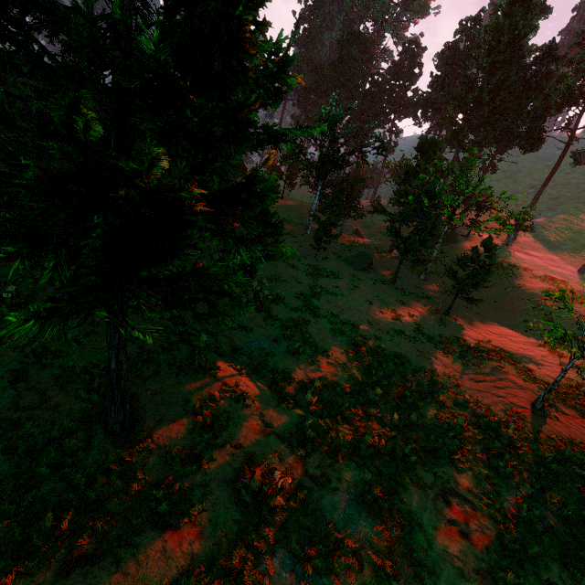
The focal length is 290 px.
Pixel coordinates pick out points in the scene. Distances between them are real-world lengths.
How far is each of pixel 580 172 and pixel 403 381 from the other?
8602cm

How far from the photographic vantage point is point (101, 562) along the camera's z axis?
4691mm

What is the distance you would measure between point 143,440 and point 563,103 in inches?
2081

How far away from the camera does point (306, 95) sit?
204 ft

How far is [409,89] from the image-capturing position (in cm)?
5812

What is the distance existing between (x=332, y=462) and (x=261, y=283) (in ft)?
35.6

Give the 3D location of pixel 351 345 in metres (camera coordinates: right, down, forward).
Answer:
(2.88, 2.57, 14.29)

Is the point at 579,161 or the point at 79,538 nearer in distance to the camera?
the point at 79,538

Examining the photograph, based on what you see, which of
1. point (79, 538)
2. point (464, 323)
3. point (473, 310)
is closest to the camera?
point (79, 538)

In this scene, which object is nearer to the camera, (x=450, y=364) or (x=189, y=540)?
(x=189, y=540)

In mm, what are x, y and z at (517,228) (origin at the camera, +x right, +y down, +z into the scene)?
(29801, -8402, 38688)

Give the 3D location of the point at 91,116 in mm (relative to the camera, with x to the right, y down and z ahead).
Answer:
(-1478, -1296, 2154)

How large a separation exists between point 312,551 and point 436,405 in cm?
839

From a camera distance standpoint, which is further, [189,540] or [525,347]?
[525,347]

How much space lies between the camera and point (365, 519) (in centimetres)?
631

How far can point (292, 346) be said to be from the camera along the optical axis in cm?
1242

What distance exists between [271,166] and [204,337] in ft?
180

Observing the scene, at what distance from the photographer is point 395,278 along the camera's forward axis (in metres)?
26.1

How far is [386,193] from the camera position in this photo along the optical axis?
77438 millimetres

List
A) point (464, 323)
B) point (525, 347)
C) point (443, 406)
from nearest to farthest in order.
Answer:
point (443, 406) < point (525, 347) < point (464, 323)

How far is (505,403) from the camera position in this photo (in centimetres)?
1212

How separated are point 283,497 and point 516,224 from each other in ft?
150

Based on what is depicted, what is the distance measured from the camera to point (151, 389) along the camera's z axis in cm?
782
